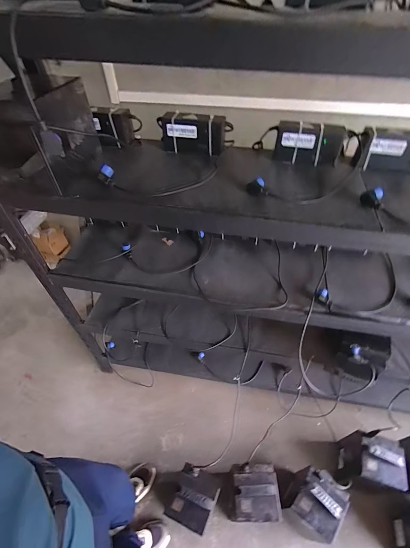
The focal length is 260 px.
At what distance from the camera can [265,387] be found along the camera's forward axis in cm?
119.1

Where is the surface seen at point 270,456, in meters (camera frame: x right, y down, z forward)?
(0.305, 0.851, 1.099)

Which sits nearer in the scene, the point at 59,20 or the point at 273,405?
the point at 59,20

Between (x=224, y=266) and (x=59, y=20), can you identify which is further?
(x=224, y=266)

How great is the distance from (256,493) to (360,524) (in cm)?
52.7

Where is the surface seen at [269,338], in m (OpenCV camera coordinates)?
(0.252, 0.257, 0.983)

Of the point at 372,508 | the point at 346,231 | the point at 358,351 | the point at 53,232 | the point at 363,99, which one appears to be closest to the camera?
the point at 346,231

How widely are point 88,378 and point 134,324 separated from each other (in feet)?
1.832

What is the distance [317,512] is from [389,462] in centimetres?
32.8

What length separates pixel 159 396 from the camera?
1275mm

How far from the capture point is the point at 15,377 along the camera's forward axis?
54.73 inches

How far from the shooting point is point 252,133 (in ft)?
4.831

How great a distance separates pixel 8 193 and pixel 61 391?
1.067 m

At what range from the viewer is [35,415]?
1.225m

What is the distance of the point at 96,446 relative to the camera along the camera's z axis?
3.760 ft

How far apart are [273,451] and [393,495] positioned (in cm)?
48.1

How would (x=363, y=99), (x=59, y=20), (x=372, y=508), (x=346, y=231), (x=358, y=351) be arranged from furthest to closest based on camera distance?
(x=363, y=99) → (x=372, y=508) → (x=358, y=351) → (x=346, y=231) → (x=59, y=20)

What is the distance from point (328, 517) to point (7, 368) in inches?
66.04

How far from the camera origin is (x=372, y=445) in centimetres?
88.4

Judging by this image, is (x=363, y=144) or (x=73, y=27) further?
(x=363, y=144)

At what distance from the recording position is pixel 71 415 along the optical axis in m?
1.226

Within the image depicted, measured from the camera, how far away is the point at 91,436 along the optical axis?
1174 millimetres

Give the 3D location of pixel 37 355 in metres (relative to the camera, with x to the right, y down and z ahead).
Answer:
(-0.968, 0.486, 1.491)
